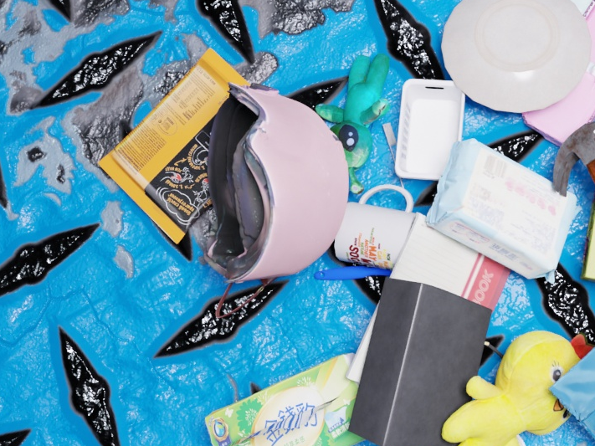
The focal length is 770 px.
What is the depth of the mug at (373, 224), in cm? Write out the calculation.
Opposite edges: (389, 184), (362, 265)
Physical span ≈ 10.7 cm
Span in pixels = √((389 − 362)² + (265 − 184)²) = 85 px
Depth = focal length × physical span ÷ span in pixels = 770 × 10.7 ÷ 85 = 96.9 cm
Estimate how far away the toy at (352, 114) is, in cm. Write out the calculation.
Opposite edges: (388, 58), (350, 186)
Physical span ≈ 17.4 cm
Span in pixels = √((388 − 350)² + (186 − 58)²) = 134 px
Depth = focal length × physical span ÷ span in pixels = 770 × 17.4 ÷ 134 = 100.0 cm
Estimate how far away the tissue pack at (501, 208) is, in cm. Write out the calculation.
Opposite edges: (439, 177), (564, 243)
Physical span ≈ 17.0 cm
Span in pixels = √((564 − 439)² + (243 − 177)²) = 141 px
Depth = focal length × physical span ÷ span in pixels = 770 × 17.0 ÷ 141 = 92.8 cm
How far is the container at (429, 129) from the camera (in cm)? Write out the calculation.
Opposite edges: (435, 79), (425, 180)
Physical span ≈ 13.0 cm
Span in pixels = √((435 − 425)² + (180 − 79)²) = 101 px
Depth = focal length × physical span ÷ span in pixels = 770 × 13.0 ÷ 101 = 99.1 cm
